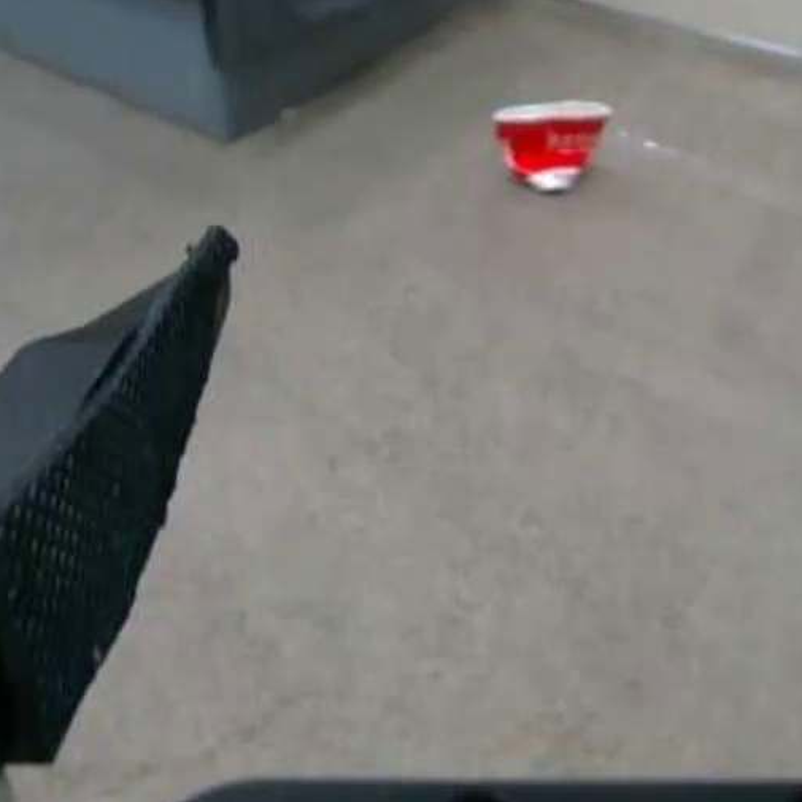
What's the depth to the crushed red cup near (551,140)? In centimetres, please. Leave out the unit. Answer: 103.8
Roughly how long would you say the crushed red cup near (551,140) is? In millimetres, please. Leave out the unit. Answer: 129
